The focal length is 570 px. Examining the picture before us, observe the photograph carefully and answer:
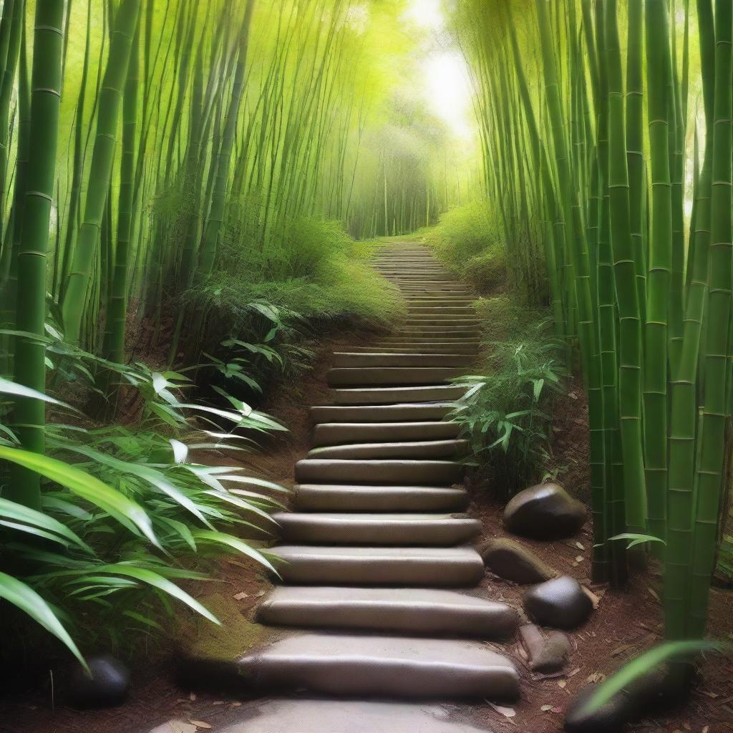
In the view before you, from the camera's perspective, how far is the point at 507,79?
10.9 feet

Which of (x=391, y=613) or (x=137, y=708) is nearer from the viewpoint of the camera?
(x=137, y=708)

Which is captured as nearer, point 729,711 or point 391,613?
point 729,711

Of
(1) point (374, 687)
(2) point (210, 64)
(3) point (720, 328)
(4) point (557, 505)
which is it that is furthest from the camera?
(2) point (210, 64)

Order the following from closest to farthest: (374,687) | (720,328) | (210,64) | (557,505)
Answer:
(720,328) → (374,687) → (557,505) → (210,64)

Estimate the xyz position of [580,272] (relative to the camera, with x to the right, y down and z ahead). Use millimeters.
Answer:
(800, -351, 2117)

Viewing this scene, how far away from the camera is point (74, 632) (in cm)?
125

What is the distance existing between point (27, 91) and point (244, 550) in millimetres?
1507

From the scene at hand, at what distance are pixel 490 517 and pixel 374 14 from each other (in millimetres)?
4024

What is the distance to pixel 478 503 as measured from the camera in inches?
96.3

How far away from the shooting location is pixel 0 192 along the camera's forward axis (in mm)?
1478

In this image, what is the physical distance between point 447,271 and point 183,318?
10.9 ft

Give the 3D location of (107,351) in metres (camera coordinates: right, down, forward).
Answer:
(-0.94, -0.05, 2.06)

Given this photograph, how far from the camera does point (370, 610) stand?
1.80 metres

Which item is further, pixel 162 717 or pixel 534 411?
pixel 534 411

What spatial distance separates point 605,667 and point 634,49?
1603 millimetres

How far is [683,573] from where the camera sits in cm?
131

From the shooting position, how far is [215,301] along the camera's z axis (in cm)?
282

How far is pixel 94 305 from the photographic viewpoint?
235 cm

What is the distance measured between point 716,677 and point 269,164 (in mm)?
3860

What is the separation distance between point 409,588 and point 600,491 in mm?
731

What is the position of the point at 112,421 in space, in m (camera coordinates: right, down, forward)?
(-0.93, 0.20, 2.09)

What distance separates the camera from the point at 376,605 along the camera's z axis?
5.92 ft
